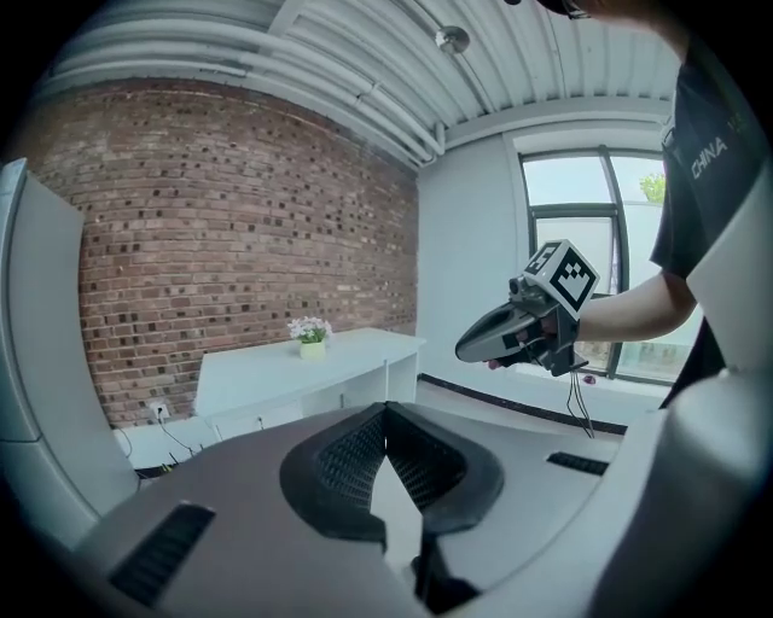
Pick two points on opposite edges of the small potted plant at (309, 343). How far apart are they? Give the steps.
Actual size ~ 20.5 cm
Endpoints: (309, 318), (309, 359)
Apparent size = 359 - 318 = 41 px
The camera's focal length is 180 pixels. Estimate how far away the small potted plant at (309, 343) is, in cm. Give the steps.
Depth = focal length * actual size / apparent size = 180 * 20.5 / 41 = 90.0 cm
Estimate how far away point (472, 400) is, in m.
1.651
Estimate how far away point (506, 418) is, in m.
1.332
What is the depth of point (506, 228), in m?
1.430
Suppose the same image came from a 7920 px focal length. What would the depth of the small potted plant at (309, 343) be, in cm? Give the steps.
Depth = focal length * actual size / apparent size = 7920 * 20.5 / 41 = 3960.0 cm
